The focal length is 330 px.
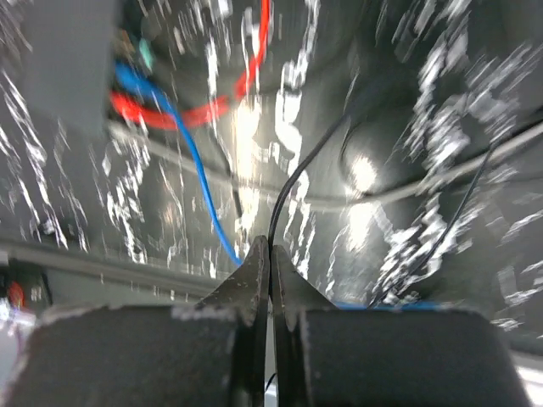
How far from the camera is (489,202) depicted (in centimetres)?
29.1

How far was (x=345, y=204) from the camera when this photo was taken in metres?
0.328

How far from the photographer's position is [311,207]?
1.115ft

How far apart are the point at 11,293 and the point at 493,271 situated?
0.675m

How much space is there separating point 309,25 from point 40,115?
1.096 ft

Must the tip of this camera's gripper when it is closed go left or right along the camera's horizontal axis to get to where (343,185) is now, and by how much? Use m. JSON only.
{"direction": "right", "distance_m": 0.068}

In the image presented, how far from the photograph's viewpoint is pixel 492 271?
312 mm

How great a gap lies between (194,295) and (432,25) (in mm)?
384

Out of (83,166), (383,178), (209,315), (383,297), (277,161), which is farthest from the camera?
(83,166)

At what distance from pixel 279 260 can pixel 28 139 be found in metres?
0.442

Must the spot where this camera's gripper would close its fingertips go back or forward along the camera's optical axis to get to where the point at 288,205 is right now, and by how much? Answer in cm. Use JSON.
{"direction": "forward", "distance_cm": 19.7}

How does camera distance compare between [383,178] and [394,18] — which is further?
[383,178]

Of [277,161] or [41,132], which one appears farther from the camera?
[41,132]

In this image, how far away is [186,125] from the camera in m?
0.346

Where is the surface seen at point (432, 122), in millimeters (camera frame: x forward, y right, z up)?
(282, 134, 72)

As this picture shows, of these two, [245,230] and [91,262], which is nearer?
[245,230]

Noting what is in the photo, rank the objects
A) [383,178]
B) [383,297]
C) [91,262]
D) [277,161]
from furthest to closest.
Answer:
[91,262] > [383,297] > [277,161] > [383,178]

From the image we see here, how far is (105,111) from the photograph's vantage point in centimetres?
33.9

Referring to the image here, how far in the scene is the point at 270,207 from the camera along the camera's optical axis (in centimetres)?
35.3

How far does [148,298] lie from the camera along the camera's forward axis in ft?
1.482

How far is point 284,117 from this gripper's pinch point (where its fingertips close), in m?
0.196

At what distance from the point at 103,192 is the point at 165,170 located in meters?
0.101

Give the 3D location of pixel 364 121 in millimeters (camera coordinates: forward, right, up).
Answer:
(296, 80, 76)

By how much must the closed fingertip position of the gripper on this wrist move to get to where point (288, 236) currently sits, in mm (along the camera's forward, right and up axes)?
(210, 17, -12)

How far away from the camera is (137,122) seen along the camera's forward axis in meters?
0.361

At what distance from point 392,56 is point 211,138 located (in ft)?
0.607

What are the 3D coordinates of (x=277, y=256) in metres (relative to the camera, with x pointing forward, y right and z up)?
(0.122, 0.001, -0.018)
